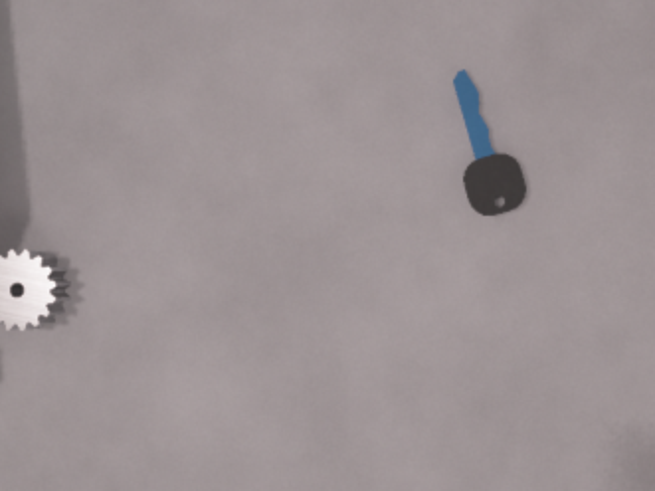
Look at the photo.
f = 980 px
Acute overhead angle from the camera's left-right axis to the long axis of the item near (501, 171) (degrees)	74
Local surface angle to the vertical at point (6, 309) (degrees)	90
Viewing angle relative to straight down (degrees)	10
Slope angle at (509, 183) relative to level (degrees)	0
